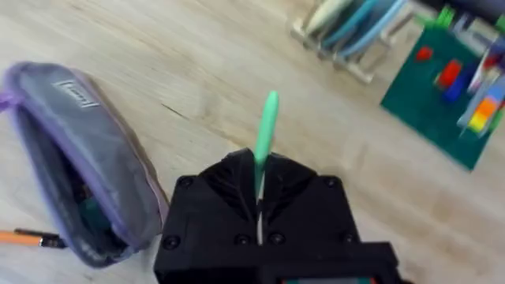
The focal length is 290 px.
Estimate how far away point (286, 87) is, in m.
0.40
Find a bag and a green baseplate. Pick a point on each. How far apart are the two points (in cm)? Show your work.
Bag: at (104, 197), depth ≈ 24.7 cm
Green baseplate: at (413, 101), depth ≈ 41.9 cm
Offset across the image ≈ 37.3 cm
Depth offset = 41.9 - 24.7 = 17.2 cm
Straight-line distance = sqrt(offset across the image^2 + depth offset^2) = sqrt(37.3^2 + 17.2^2) = 41.1 cm
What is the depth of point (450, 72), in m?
0.42
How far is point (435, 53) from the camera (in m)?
0.44
